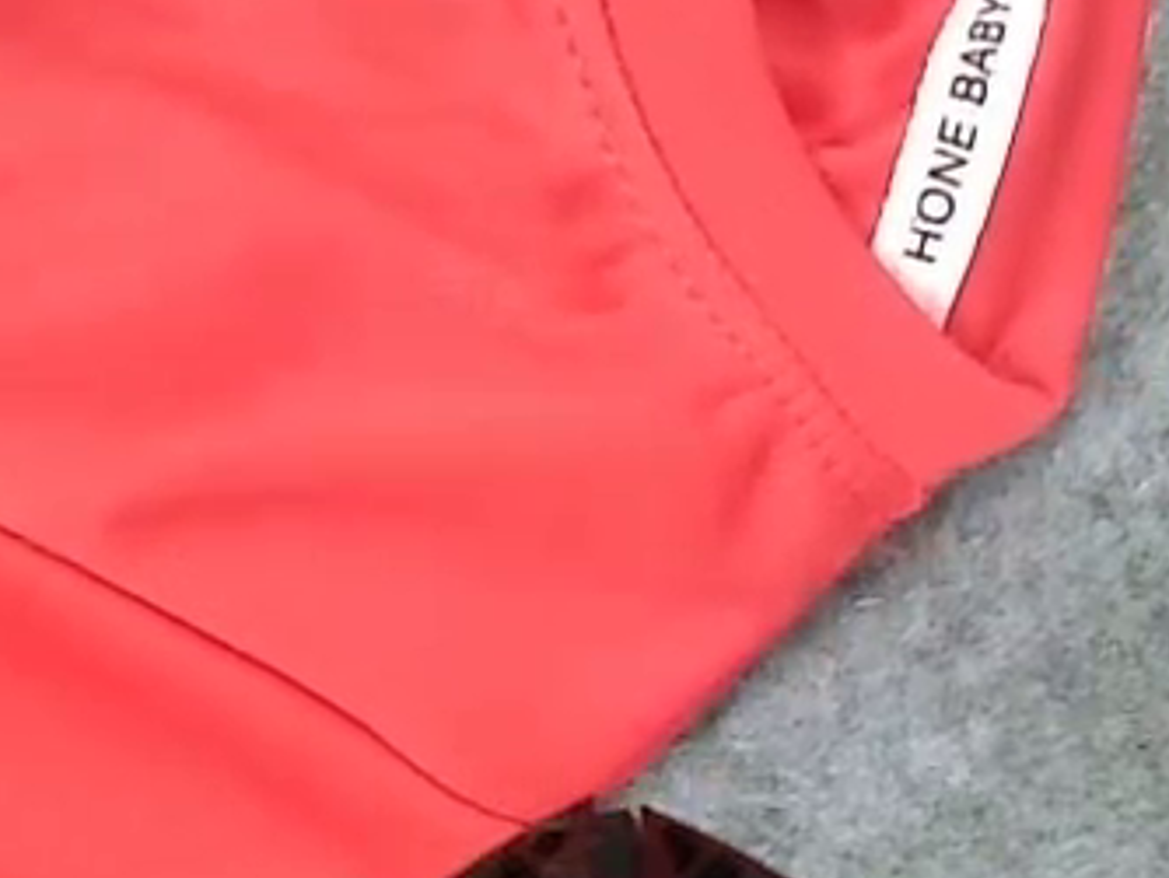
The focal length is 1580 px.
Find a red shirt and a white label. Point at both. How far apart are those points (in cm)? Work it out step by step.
Red shirt: at (281, 337), depth ≈ 16.9 cm
White label: at (974, 82), depth ≈ 16.4 cm
Difference across the image ≈ 7.7 cm
Depth difference = 16.9 − 16.4 = 0.5 cm
Distance = √(difference across the image² + depth difference²) = √(7.7² + 0.5²) = 7.7 cm
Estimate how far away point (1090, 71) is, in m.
0.165
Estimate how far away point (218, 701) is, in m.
0.180
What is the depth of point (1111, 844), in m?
0.205
